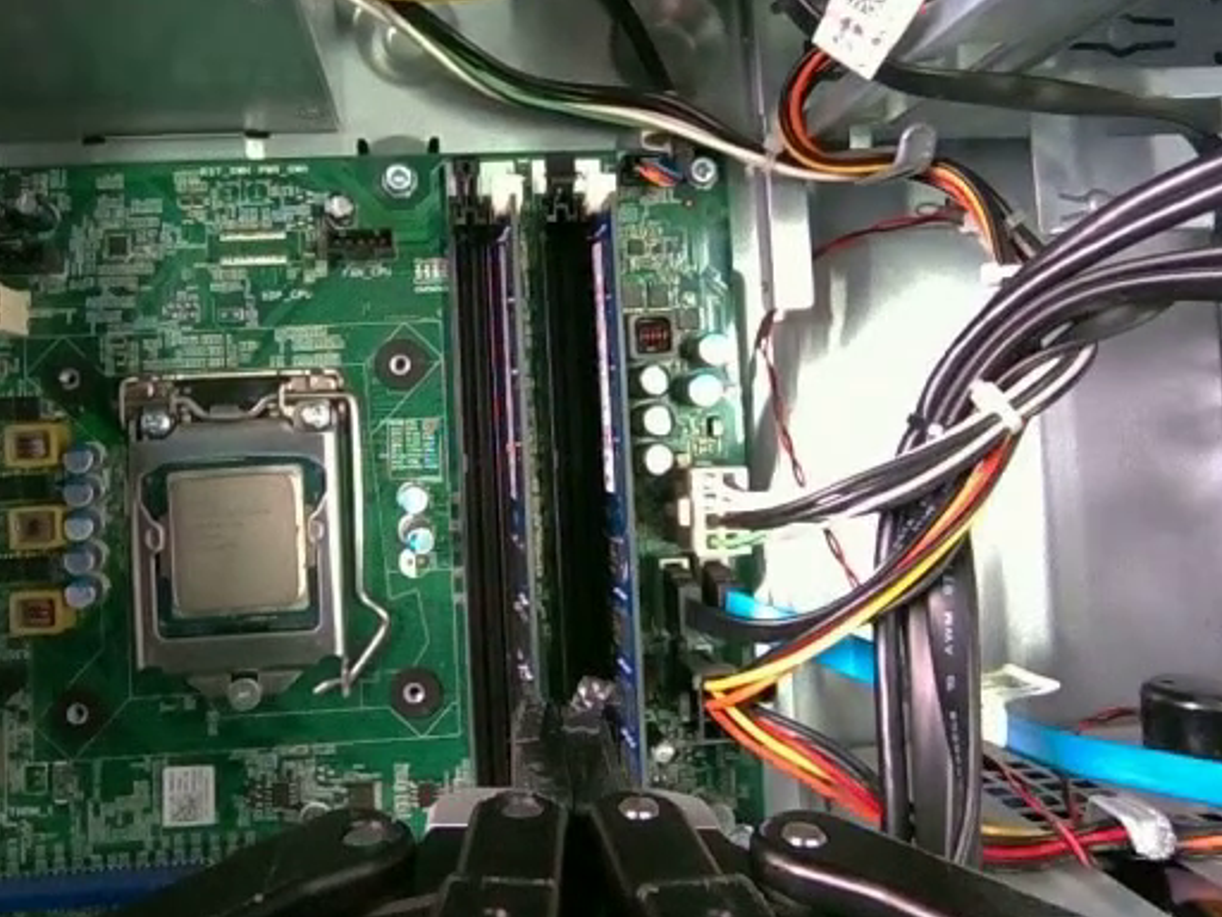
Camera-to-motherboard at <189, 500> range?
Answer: approx. 211 millimetres
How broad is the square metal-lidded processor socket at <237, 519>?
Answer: approx. 29 millimetres
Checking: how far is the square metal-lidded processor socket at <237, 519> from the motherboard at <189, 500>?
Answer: approx. 11 millimetres
